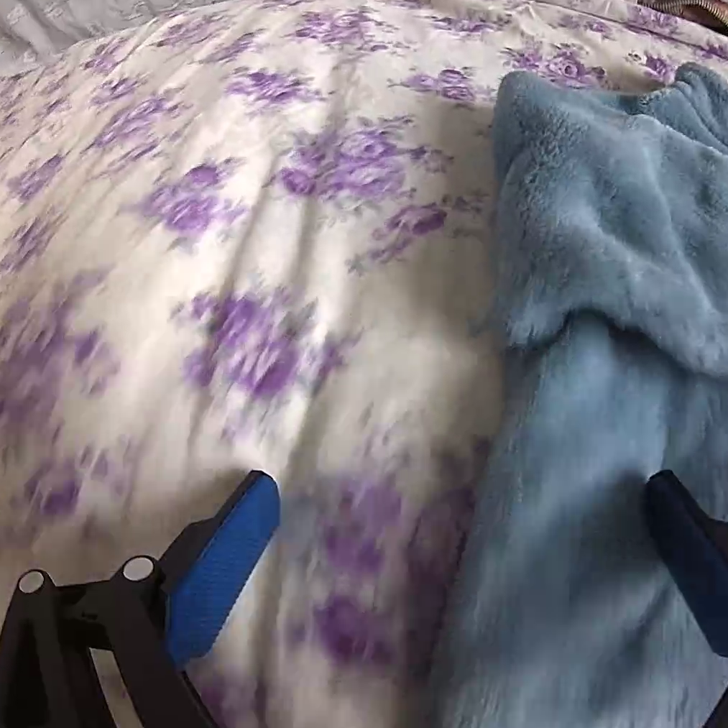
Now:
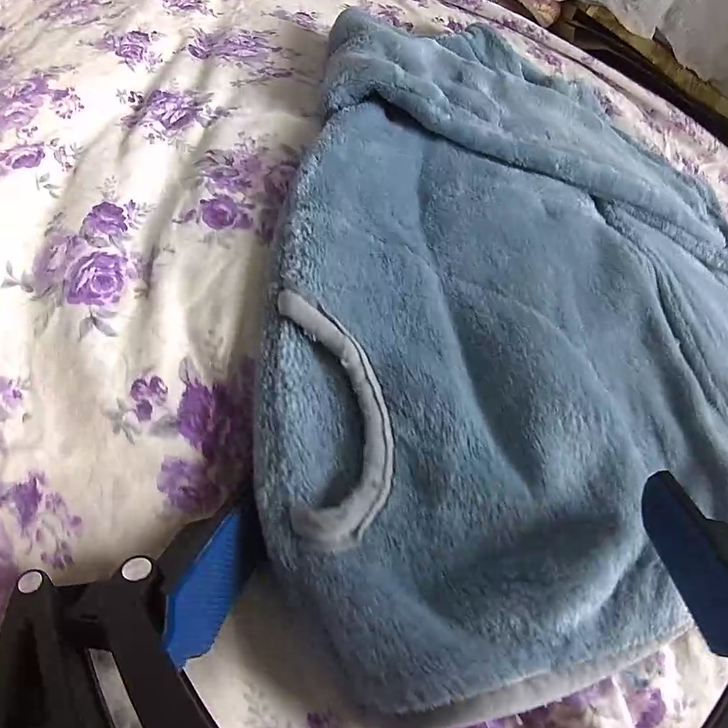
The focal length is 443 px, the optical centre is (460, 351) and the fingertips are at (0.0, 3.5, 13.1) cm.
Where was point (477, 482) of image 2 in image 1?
out of view
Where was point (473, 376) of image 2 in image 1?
out of view
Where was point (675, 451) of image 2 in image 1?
out of view
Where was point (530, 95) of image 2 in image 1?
out of view
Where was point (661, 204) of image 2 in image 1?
out of view
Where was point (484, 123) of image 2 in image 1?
out of view
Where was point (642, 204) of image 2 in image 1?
out of view
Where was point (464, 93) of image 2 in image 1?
[723, 245]
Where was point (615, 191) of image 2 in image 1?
out of view
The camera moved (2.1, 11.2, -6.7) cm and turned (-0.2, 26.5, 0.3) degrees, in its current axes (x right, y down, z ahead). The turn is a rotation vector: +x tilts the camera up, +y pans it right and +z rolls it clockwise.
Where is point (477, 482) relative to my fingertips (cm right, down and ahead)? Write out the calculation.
In image 1: out of view, so can't triangulate
Estimated depth ≈ 10.5 cm
Right of the camera = (x - centre x) * depth / focal length = (477 - 460) * 10.5 / 443 = 0.4 cm
Down from the camera = (y - centre y) * depth / focal length = (482 - 351) * 10.5 / 443 = 3.1 cm
From the fingertips = (right, down, depth) - fingertips = (0.4, 3.1, 10.5) - (0.0, 3.5, 13.1) = (0.4, -0.4, -2.6) cm
Would closing now pinch that exact spot? yes
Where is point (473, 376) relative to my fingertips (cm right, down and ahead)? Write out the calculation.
In image 1: out of view, so can't triangulate
Estimated depth ≈ 12.5 cm
Right of the camera = (x - centre x) * depth / focal length = (473 - 460) * 12.5 / 443 = 0.4 cm
Down from the camera = (y - centre y) * depth / focal length = (376 - 351) * 12.5 / 443 = 0.7 cm
From the fingertips = (right, down, depth) - fingertips = (0.4, 0.7, 12.5) - (0.0, 3.5, 13.1) = (0.4, -2.8, -0.6) cm
Would closing now pinch that exact spot? no
